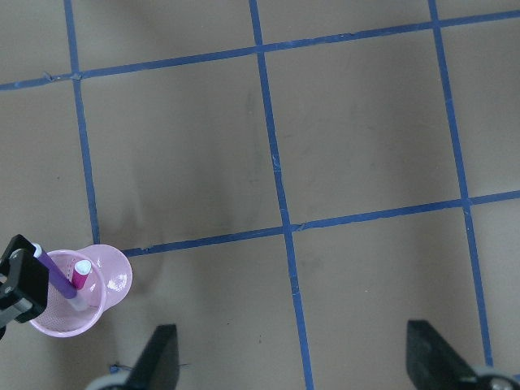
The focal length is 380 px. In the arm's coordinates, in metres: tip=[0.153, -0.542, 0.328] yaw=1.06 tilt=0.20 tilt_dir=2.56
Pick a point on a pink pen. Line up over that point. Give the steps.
Pink pen: pixel (80, 275)
Going straight down, the gripper lands at: (269, 261)
Offset right in the image ≈ -0.203 m
Offset up in the image ≈ -0.002 m
Image right, in the arm's axes = (cos(yaw), sin(yaw)) = (cos(1.06), sin(1.06)) = (0.489, 0.872)
Image up, in the arm's axes = (-sin(yaw), cos(yaw)) = (-0.872, 0.489)
Move = offset right × image right + offset up × image up = -0.203 × (0.489, 0.872) + (-0.002) × (-0.872, 0.489) = (-0.098, -0.178) m
Goal = tip + move = (0.153, -0.542) + (-0.098, -0.178) = (0.055, -0.720) m
Distance to move = √((-0.098)² + (-0.178)²) = 0.203 m
Already lined up (within 0.02 m)? 0.203 ≥ 0.02, so no
